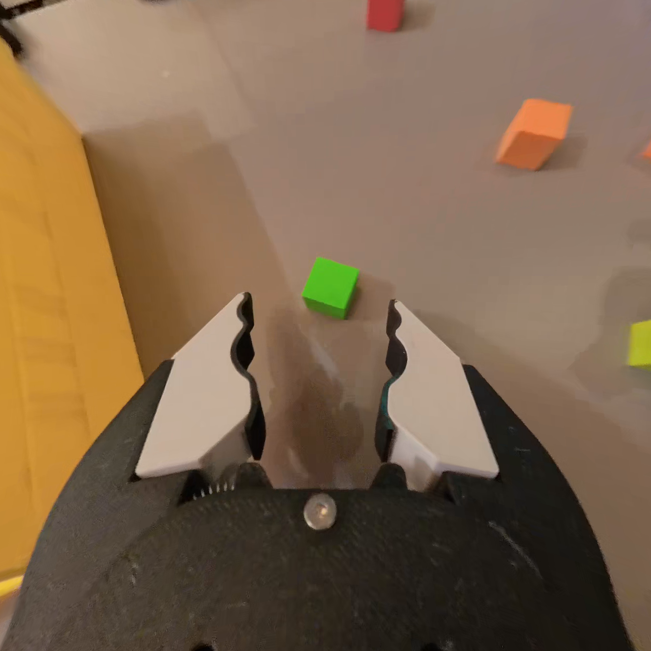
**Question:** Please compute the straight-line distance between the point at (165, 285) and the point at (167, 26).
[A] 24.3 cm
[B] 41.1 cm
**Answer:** A

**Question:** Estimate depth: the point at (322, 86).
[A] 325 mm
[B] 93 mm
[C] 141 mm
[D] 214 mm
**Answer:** D

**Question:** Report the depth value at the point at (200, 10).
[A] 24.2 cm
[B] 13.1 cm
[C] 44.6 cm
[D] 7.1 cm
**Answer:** A

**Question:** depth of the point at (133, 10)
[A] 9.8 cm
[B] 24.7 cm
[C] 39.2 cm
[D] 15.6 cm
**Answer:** B

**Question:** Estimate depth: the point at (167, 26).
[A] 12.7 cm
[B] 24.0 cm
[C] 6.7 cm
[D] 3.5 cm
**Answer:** B

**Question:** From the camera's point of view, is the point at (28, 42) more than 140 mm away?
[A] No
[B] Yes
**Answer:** B

